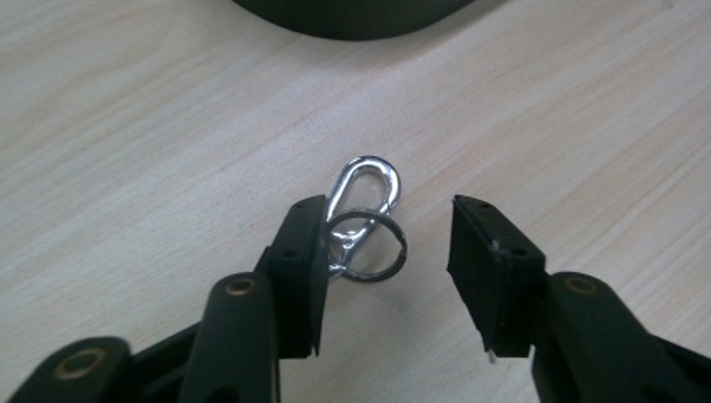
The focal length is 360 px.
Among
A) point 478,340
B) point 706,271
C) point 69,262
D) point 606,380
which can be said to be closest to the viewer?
point 606,380

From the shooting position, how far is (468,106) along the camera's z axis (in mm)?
148

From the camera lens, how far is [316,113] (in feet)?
0.448

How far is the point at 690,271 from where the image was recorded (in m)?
0.156

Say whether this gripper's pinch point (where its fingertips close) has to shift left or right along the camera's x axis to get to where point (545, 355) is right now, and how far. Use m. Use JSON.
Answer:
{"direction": "right", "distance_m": 0.025}

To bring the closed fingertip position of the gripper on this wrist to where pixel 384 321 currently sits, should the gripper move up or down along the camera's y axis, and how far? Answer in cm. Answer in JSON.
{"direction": "down", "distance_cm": 3.7}

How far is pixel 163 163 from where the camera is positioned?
12.5 cm

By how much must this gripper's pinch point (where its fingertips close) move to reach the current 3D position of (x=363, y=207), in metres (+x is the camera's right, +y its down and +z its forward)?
(-0.007, -0.004, 0.022)

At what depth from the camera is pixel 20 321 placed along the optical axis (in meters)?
0.112

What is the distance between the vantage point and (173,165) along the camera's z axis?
0.411 feet

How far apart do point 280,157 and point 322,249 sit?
0.057m

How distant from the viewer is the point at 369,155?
13.8cm

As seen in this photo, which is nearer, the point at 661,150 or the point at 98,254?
the point at 98,254

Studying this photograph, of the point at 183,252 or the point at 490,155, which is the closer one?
the point at 183,252

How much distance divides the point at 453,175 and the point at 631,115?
9.2cm

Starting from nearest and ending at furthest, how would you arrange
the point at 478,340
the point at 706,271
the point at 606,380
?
the point at 606,380, the point at 478,340, the point at 706,271

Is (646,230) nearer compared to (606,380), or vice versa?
(606,380)

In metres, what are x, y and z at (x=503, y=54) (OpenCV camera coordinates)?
(0.064, -0.062, 0.154)

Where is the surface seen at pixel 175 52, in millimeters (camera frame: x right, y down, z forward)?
(-65, -53, 130)

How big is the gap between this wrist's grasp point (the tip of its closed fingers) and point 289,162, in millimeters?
45

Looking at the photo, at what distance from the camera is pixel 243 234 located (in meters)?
0.127

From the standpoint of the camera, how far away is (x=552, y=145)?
0.152 m

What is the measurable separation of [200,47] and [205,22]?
0.010m

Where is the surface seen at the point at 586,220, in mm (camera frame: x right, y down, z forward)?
(97, 8, 150)

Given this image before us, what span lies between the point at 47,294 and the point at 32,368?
0.022 m

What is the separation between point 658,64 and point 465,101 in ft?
0.330
